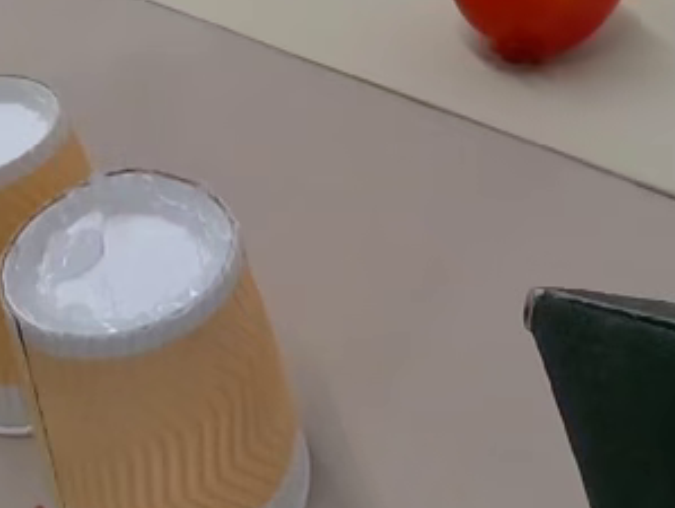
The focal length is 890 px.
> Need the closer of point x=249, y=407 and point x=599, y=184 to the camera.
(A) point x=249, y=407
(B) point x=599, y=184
(A)
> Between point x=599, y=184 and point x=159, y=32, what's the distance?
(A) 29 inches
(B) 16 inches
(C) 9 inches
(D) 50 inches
(C)
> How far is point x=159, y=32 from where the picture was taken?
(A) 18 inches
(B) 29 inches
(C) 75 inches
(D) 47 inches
(A)
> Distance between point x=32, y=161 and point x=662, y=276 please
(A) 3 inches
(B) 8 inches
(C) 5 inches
(B)
